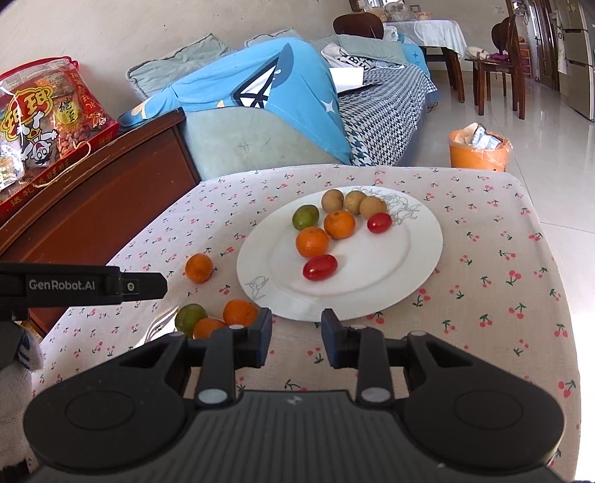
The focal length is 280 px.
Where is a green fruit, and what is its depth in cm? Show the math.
Position in the image: (305, 217)
Endpoints: (292, 221), (319, 212)
Apparent size = sqrt((319 - 292)^2 + (221 - 212)^2) = 28 px
Real size: about 3.0 cm
Depth = focal length * real size / apparent size = 280 * 3.0 / 28 = 30.0 cm
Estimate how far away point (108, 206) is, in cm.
39.3
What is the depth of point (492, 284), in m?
0.183
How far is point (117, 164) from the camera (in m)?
0.393
